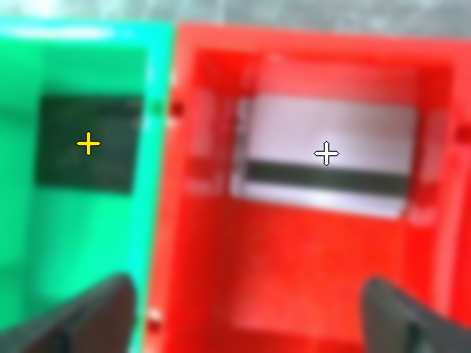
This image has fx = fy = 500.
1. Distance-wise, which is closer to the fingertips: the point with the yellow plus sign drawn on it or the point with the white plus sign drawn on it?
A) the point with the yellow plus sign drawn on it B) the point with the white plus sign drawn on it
B)
